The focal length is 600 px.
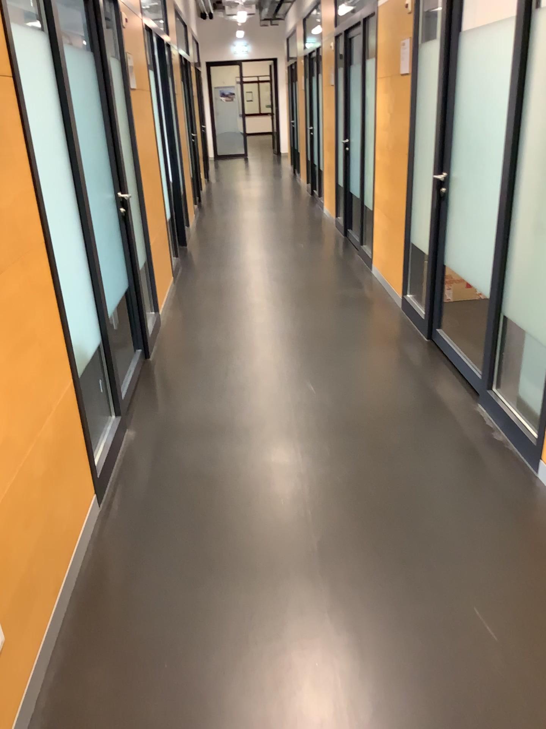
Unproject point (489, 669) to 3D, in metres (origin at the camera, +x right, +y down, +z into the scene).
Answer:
(0.60, 0.86, 1.67)

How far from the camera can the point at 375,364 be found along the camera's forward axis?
3.62 metres

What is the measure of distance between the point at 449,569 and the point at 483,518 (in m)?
0.32

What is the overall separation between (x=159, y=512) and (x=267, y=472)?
50 centimetres

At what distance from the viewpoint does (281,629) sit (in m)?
1.82

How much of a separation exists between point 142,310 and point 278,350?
3.14 feet

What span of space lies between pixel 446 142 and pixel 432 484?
2195mm

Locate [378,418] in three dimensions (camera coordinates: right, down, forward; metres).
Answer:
(0.53, 0.31, 3.01)

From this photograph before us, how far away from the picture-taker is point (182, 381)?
3.51 metres

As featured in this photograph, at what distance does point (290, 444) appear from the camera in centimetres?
282

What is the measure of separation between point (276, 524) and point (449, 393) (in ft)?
4.58

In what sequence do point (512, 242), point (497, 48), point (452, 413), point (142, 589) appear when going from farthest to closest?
point (497, 48), point (452, 413), point (512, 242), point (142, 589)

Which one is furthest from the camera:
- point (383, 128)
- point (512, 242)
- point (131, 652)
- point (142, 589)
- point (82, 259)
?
point (383, 128)

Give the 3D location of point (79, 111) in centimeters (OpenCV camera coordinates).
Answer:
(-96, -123, 302)

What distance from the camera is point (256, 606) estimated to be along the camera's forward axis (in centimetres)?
191

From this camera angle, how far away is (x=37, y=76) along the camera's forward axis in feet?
6.98

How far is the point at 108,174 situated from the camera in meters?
3.40

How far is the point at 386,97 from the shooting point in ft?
15.1

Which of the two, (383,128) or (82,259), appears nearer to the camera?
(82,259)

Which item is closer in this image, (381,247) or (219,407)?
(219,407)

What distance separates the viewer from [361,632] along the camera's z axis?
1.80 m

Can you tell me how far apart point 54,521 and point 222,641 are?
0.64 metres

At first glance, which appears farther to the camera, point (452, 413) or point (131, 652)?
point (452, 413)
